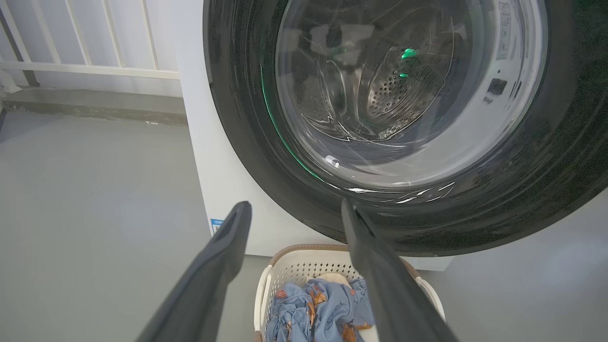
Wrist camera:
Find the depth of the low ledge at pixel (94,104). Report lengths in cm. about 107.1 centimetres
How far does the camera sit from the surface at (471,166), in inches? about 14.1 inches
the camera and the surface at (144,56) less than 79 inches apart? yes
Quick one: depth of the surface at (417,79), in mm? about 362 millimetres
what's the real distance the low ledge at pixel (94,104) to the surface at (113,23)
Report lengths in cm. about 38.1 centimetres
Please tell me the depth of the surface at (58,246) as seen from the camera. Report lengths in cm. about 53.9 centimetres
